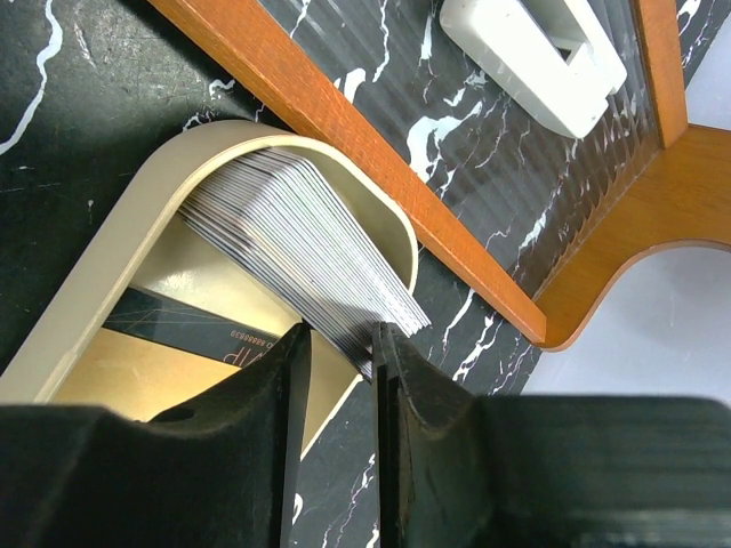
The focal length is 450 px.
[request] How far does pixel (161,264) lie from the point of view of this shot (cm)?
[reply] 15
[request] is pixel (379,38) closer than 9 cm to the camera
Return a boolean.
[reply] False
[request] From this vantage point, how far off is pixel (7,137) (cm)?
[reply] 12
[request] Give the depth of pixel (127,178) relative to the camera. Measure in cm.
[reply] 14
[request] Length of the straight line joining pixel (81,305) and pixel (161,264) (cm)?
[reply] 4
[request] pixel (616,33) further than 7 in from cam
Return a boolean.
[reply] True
